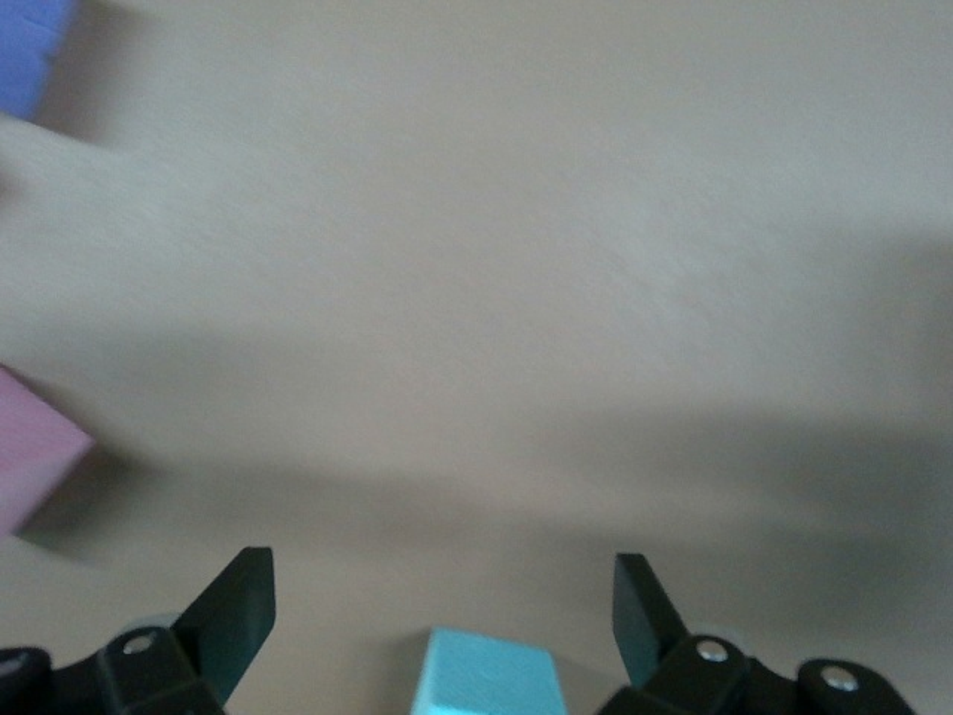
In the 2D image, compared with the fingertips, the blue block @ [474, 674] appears lower.
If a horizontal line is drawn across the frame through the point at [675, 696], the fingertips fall above it.
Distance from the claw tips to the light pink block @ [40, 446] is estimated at 19.1 centimetres.
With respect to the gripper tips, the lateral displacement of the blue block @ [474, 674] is 0.7 centimetres to the right.
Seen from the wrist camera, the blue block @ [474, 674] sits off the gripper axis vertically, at 7.4 centimetres down.
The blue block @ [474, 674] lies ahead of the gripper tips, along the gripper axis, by 7.1 centimetres.
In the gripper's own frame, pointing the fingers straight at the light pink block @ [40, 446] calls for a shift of 17.3 centimetres to the left and 2.1 centimetres up.
